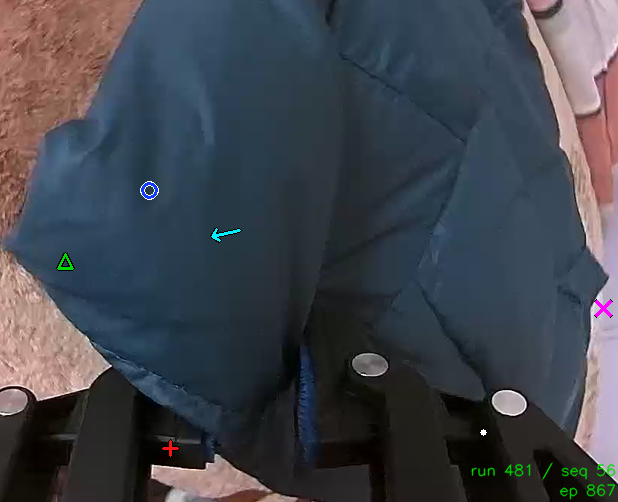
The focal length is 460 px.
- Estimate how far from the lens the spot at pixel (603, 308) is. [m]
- roughly 1.720 metres
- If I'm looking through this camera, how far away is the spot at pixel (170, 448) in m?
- roughly 0.073 metres
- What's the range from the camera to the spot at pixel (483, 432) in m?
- roughly 0.075 metres
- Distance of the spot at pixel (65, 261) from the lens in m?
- roughly 0.076 metres
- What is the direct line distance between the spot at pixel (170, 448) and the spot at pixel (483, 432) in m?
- roughly 0.055 metres
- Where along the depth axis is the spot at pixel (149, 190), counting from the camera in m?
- roughly 0.080 metres
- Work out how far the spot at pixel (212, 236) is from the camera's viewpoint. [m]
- roughly 0.086 metres
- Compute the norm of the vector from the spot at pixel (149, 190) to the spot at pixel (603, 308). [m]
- roughly 2.134 metres
